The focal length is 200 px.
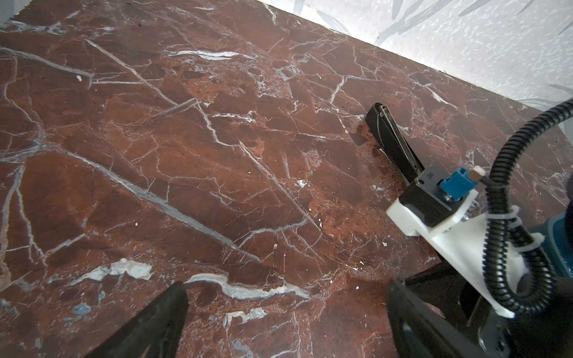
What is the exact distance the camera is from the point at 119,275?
16.8cm

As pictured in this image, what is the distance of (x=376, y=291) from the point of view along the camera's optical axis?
221 millimetres

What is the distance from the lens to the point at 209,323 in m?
0.171

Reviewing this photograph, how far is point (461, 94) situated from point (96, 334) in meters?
0.706

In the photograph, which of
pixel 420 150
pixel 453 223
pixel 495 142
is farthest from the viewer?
pixel 495 142

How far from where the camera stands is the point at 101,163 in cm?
20.0

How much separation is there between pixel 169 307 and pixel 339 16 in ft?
1.837

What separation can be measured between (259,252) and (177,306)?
0.396 ft

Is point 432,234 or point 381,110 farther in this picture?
point 381,110

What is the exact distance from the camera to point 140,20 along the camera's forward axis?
0.293 m

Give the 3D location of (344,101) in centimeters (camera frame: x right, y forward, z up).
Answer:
(10.0, 34.3, 12.2)

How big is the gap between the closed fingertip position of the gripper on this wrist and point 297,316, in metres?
0.121

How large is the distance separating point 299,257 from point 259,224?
0.054 meters

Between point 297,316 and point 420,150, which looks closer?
point 297,316

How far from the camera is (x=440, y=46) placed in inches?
19.13

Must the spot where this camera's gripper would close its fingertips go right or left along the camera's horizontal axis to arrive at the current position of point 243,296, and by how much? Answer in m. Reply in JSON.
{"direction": "left", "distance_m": 0.038}

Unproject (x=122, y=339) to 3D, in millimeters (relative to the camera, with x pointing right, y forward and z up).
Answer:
(-51, 63, -47)

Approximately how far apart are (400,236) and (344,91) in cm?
23.6

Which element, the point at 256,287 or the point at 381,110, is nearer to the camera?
the point at 256,287

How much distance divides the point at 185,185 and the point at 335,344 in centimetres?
20.8

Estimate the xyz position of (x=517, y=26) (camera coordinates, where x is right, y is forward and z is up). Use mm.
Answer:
(512, 444, 313)

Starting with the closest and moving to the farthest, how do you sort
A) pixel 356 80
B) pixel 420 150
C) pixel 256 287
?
pixel 256 287
pixel 420 150
pixel 356 80

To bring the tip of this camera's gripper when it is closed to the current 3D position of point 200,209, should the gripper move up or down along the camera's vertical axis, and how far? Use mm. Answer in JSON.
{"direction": "up", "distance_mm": 20}

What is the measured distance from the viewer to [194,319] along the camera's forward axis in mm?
169

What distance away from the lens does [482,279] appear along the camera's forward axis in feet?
0.443

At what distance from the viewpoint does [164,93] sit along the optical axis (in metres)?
0.253

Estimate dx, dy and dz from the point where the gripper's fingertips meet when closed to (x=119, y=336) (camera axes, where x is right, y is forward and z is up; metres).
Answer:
(-0.052, -0.030, 0.004)
